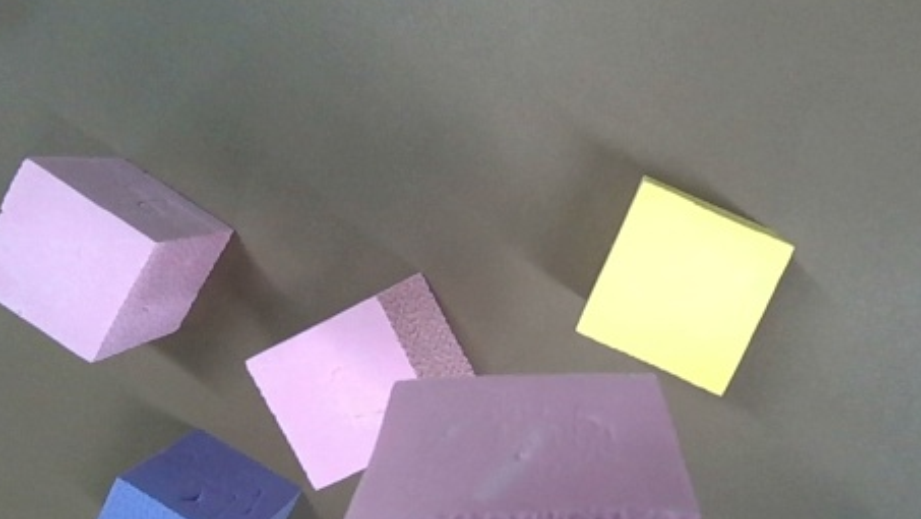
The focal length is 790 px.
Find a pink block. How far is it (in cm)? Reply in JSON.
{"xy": [94, 251], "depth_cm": 31.0}
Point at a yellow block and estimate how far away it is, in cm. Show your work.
Pixel: (690, 275)
Opposite edges: (651, 363), (720, 211)
Span in the image = sqrt((720 - 651)^2 + (363 - 211)^2) = 167 px
Physical span: about 6.2 cm
Depth = focal length * physical span / span in the image = 790 * 6.2 / 167 = 29.3 cm
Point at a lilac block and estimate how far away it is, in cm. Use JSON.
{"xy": [523, 515], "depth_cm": 12.3}
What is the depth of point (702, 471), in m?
0.363
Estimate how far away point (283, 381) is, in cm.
31.1
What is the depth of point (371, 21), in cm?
34.7
